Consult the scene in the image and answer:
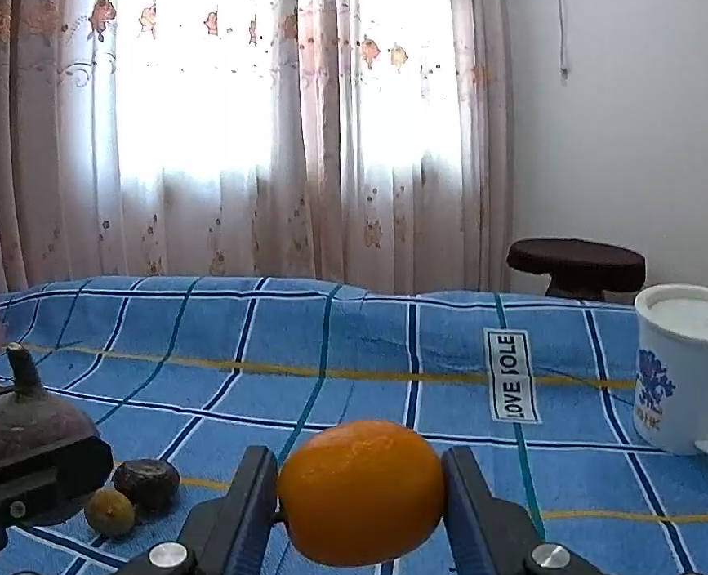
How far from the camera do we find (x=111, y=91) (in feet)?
3.537

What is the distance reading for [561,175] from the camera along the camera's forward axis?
2.358 meters

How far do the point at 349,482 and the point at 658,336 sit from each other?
26.4cm

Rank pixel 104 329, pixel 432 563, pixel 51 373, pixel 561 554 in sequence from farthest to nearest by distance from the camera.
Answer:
pixel 104 329, pixel 51 373, pixel 432 563, pixel 561 554

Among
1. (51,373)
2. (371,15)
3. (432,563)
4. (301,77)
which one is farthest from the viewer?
(371,15)

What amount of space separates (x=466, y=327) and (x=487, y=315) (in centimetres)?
2.4

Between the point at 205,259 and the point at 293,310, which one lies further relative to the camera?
the point at 205,259

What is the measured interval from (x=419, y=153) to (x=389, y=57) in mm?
436

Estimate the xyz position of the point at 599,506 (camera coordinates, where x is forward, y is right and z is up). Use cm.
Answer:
(23.7, 13.9, -12.0)

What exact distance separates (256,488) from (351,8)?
1.797m

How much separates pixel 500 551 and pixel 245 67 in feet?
5.001

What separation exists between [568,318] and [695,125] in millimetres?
2154

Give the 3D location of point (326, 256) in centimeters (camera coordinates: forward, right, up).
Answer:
(166.1, -9.2, 10.4)

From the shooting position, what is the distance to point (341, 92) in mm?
1619

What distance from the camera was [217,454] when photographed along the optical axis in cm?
30.7

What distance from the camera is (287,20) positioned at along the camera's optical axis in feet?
4.532

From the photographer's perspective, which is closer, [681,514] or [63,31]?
[681,514]

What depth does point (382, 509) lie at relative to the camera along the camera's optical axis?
10.0 centimetres

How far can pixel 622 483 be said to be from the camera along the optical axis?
0.257m

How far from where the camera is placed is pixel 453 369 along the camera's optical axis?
0.396 m

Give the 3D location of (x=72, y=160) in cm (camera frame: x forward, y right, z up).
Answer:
(106.1, -68.4, 32.3)

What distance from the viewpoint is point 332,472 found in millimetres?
103

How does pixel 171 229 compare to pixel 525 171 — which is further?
pixel 525 171
